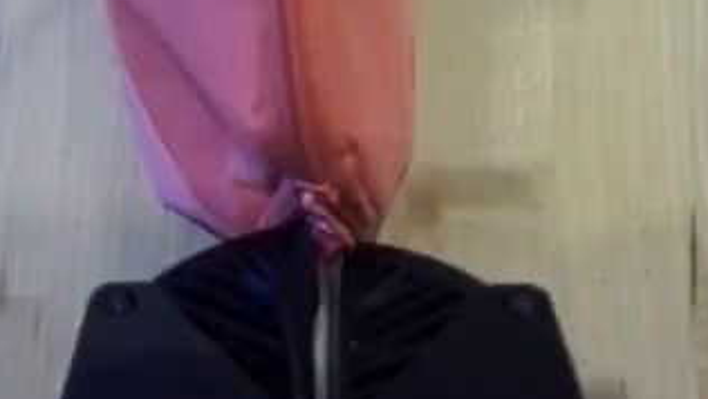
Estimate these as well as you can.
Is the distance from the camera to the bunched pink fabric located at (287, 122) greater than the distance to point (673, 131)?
No
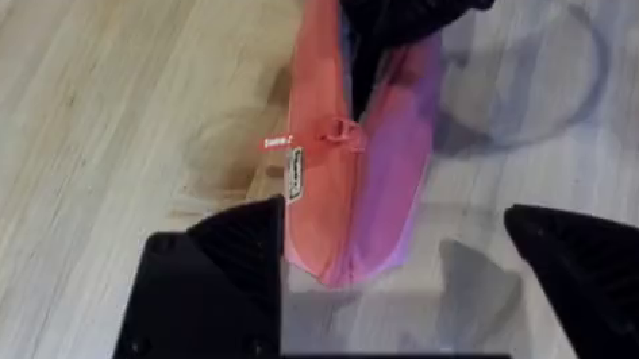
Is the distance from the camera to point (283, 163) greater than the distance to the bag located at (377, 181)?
Yes
